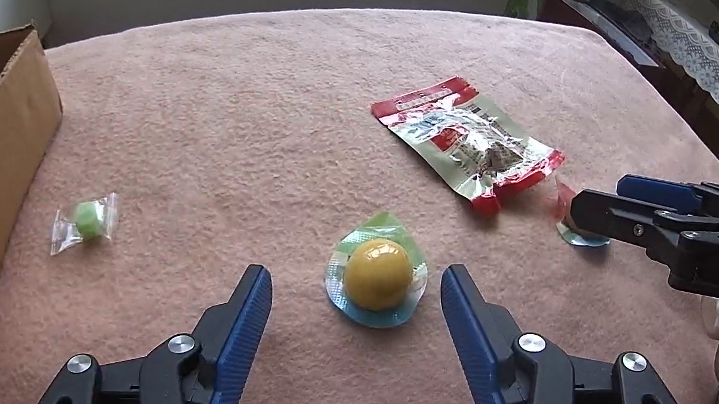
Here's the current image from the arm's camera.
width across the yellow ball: 1 inch
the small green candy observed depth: 5 inches
